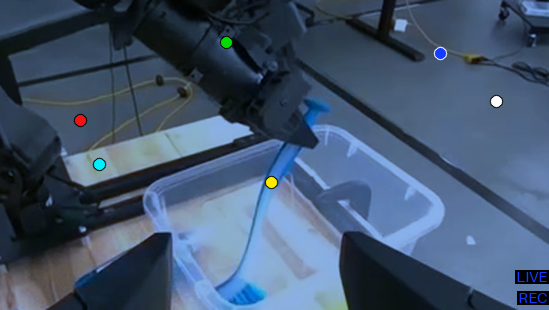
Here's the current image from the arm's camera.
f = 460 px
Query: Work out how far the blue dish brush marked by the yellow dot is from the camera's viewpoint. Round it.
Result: 0.5m
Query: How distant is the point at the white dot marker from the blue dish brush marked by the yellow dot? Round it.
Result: 2.5m
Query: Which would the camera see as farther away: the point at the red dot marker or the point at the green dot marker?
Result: the point at the red dot marker
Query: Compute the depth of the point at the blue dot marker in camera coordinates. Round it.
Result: 3.2m
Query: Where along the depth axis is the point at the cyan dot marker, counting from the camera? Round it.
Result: 0.7m
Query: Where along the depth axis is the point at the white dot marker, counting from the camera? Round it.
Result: 2.7m
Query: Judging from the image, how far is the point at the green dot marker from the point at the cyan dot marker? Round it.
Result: 0.4m
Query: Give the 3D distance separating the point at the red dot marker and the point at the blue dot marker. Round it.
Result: 2.3m
